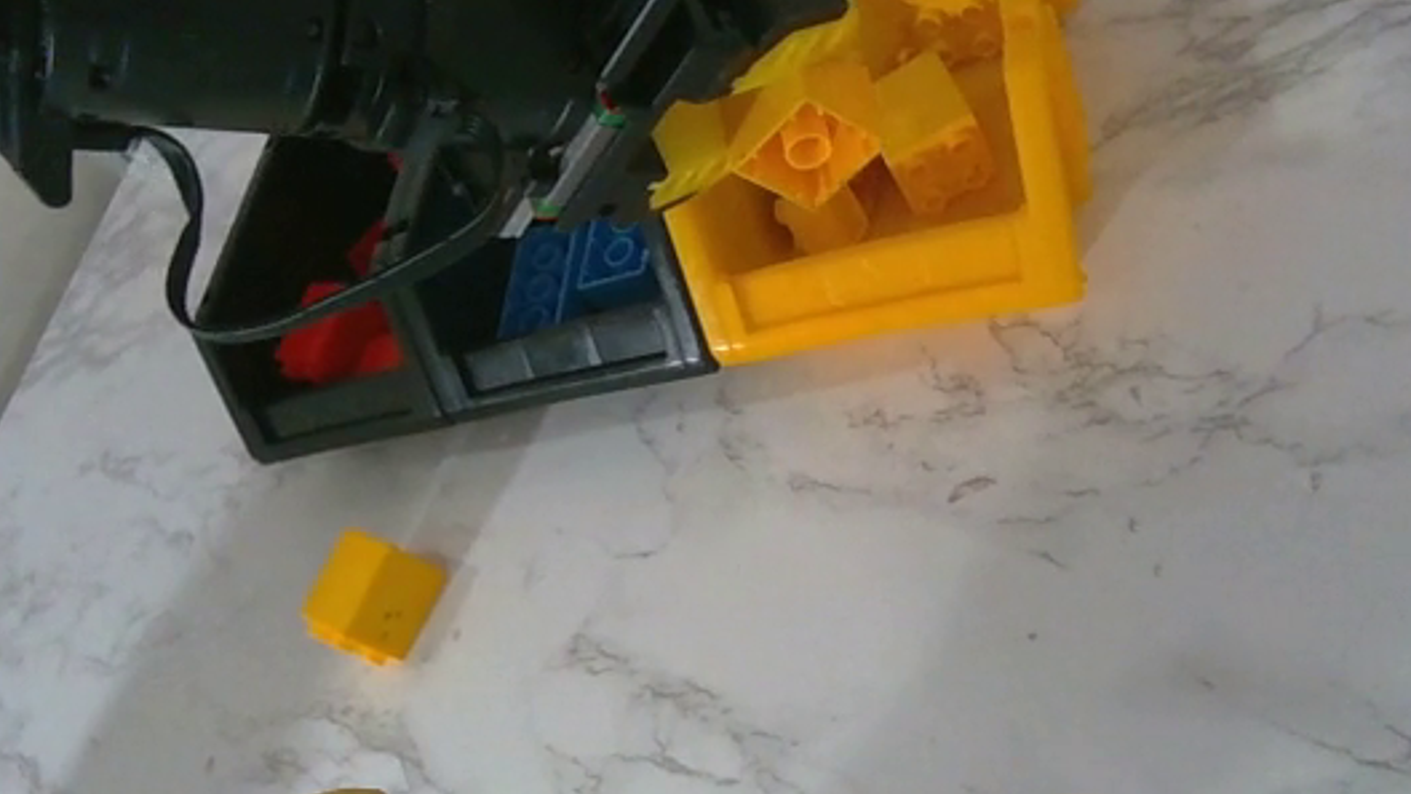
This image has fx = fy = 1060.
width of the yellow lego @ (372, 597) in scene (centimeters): 4
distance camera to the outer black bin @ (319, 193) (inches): 20
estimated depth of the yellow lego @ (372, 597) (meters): 0.39
